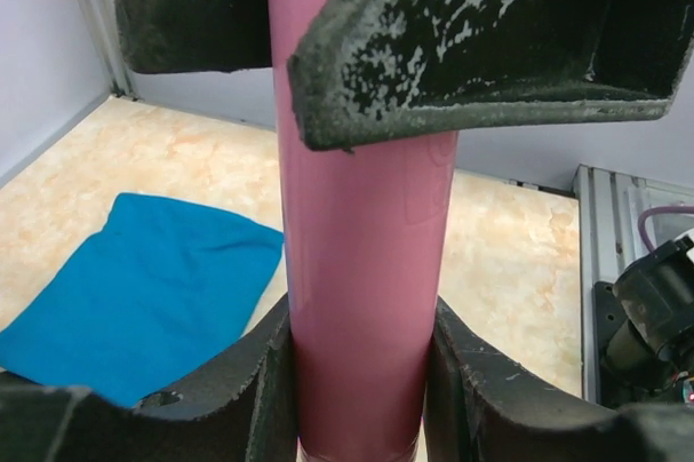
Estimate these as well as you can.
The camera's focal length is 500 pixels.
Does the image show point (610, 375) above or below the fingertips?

Below

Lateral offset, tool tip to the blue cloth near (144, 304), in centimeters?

21.6 centimeters left

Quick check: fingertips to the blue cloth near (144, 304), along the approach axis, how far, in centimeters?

18.4 centimeters

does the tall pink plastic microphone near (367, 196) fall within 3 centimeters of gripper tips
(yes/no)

No

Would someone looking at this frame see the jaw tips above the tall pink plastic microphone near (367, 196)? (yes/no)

No

